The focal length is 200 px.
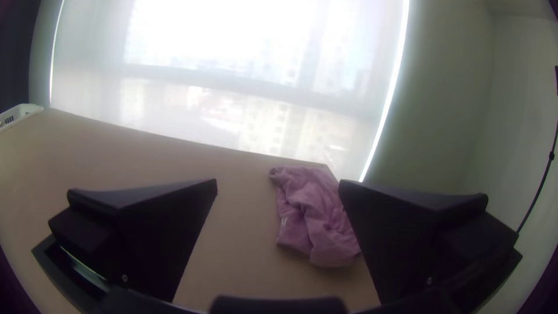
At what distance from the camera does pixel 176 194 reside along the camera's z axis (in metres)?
0.065

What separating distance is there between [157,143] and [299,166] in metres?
0.403

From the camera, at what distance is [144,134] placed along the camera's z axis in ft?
1.640

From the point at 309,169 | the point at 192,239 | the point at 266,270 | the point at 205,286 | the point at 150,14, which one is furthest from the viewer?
the point at 150,14

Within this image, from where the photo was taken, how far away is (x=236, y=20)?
2.093 feet

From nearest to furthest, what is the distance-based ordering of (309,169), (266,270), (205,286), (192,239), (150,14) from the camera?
(192,239), (205,286), (266,270), (309,169), (150,14)

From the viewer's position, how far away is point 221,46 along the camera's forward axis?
2.184ft

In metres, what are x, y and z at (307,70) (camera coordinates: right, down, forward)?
(0.102, -0.232, 0.712)

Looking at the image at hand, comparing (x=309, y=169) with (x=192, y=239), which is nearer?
(x=192, y=239)

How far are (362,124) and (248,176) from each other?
1.839 ft

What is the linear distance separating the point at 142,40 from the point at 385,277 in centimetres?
94.9

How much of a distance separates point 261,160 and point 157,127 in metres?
0.530

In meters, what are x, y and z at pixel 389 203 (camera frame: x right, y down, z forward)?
(0.040, 0.025, 0.061)

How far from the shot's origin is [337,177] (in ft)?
2.835

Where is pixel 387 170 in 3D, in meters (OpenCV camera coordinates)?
(0.459, 0.159, 0.755)

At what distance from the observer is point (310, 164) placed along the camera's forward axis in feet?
1.911

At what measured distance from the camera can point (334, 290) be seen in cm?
19.6

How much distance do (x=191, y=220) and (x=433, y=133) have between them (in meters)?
0.725

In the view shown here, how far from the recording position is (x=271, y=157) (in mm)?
568

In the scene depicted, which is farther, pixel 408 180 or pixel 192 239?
pixel 408 180

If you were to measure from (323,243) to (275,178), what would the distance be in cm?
23.1

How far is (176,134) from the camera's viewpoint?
0.759 metres
